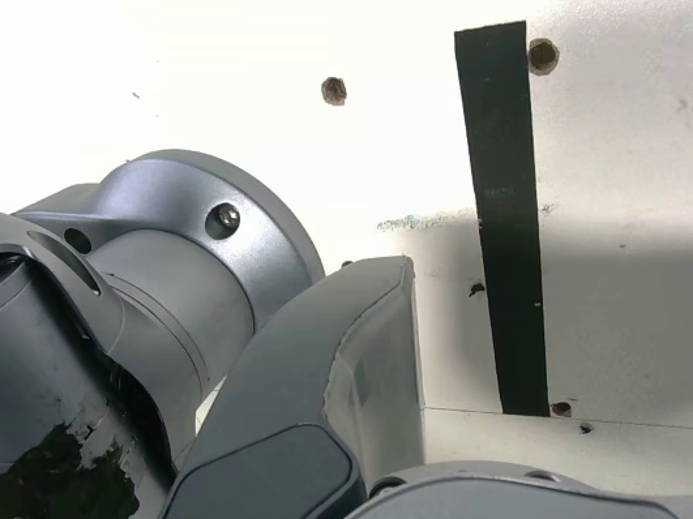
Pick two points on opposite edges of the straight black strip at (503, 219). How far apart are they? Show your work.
Actual size ≈ 1.9 cm
Endpoints: (480, 222), (538, 217)
Size in pixels = sqrt((538 - 480)^2 + (222 - 217)^2) = 58 px
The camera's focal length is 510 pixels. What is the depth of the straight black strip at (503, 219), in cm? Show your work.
Distance = focal length * actual size / size in pixels = 510 * 1.9 / 58 = 16.7 cm
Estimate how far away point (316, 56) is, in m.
0.157
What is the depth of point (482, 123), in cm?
15.5
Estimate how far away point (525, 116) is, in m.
0.150
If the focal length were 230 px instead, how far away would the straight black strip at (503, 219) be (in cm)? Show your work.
Distance = focal length * actual size / size in pixels = 230 * 1.9 / 58 = 7.5 cm
